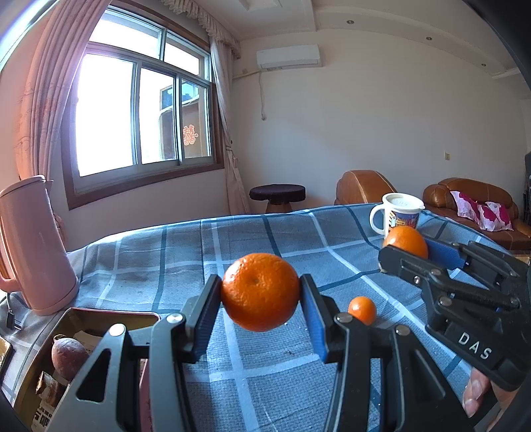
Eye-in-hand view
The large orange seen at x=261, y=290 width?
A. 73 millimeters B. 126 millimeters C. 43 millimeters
C
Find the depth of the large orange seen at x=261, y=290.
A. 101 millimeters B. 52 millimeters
A
